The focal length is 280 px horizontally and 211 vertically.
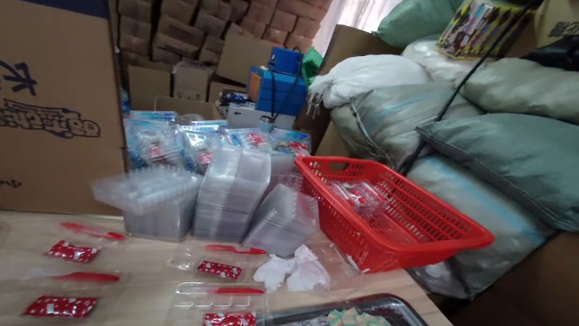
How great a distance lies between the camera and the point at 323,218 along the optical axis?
25.82 inches

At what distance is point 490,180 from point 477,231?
181 millimetres

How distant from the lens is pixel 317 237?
2.080 ft

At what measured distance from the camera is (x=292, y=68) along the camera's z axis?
5.784ft

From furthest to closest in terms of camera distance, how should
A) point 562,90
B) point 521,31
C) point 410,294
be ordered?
point 521,31 → point 562,90 → point 410,294

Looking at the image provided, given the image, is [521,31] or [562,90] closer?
[562,90]

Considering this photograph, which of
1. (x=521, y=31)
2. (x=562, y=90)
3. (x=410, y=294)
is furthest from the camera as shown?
(x=521, y=31)

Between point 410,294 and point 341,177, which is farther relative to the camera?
point 341,177

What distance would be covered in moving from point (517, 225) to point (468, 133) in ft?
1.015

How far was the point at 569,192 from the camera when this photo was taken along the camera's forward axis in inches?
21.14

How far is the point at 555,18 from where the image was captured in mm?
896

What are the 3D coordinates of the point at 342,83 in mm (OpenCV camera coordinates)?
(221, -427, 1248)

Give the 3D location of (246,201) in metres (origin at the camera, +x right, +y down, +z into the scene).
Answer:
(-0.077, 0.094, 0.501)

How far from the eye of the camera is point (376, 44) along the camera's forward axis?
1.292 m

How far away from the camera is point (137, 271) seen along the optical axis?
17.61 inches

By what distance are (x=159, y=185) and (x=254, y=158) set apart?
7.38 inches

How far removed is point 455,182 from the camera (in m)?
0.741

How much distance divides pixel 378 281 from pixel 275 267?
221 mm

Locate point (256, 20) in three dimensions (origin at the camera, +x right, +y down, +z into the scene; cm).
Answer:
(-36.6, -209.1, 353.3)

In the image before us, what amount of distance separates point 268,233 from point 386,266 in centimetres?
25.1

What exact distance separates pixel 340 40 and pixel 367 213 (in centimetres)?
109.1

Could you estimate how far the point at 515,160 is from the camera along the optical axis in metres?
0.630

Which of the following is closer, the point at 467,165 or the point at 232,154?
the point at 232,154
